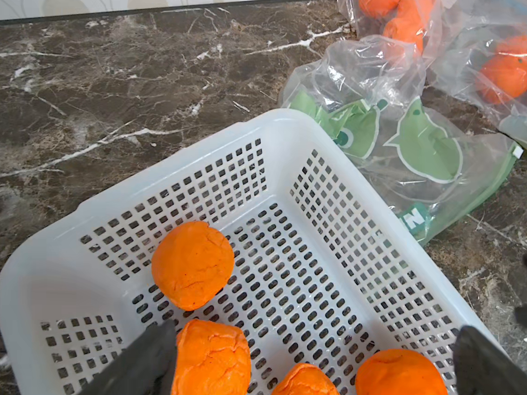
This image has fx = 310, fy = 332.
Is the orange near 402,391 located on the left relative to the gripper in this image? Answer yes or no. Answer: no
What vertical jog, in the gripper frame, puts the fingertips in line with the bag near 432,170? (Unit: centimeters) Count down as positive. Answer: 7.1
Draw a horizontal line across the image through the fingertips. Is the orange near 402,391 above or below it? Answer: below
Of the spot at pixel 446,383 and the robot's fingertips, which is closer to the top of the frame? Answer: the robot's fingertips
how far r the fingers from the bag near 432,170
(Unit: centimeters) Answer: 28.5
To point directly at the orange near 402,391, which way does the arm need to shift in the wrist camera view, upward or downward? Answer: down
